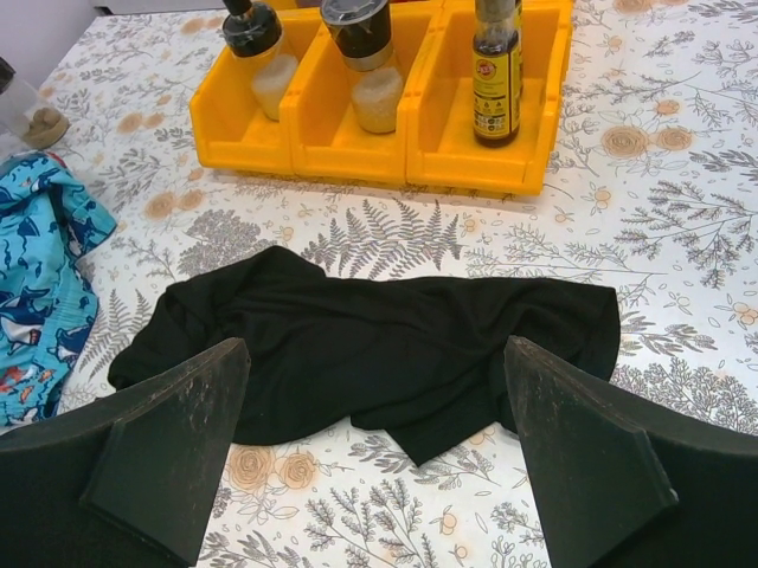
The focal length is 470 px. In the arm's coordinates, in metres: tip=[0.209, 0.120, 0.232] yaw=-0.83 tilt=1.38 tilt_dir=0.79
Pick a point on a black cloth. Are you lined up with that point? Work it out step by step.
Black cloth: pixel (398, 355)
Spot straight below the gripper: (453, 458)
Gap right in the image ≈ -0.035 m
Gap up in the image ≈ 0.074 m
Image right, in the arm's axes = (cos(yaw), sin(yaw)) = (cos(-0.83), sin(-0.83)) = (0.675, -0.738)
Image up, in the arm's axes = (-sin(yaw), cos(yaw)) = (0.738, 0.675)
Move = gap right · image right + gap up · image up = -0.035 · (0.675, -0.738) + 0.074 · (0.738, 0.675) = (0.031, 0.076) m
Goal = tip + move = (0.209, 0.120) + (0.031, 0.076) = (0.240, 0.196) m
Length of the move = √(0.031² + 0.076²) = 0.082 m
Lined up (within 0.02 m)? 0.082 ≥ 0.02, so no
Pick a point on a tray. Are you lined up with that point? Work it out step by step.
Tray: pixel (316, 141)
Spot straight below the gripper: (453, 458)
Gap right in the image ≈ -0.116 m
Gap up in the image ≈ 0.313 m
Image right, in the arm's axes = (cos(yaw), sin(yaw)) = (cos(-0.83), sin(-0.83)) = (0.675, -0.738)
Image up, in the arm's axes = (-sin(yaw), cos(yaw)) = (0.738, 0.675)
Move = gap right · image right + gap up · image up = -0.116 · (0.675, -0.738) + 0.313 · (0.738, 0.675) = (0.153, 0.297) m
Goal = tip + move = (0.209, 0.120) + (0.153, 0.297) = (0.362, 0.417) m
Length of the move = √(0.153² + 0.297²) = 0.334 m
Lined up (within 0.02 m)? 0.334 ≥ 0.02, so no
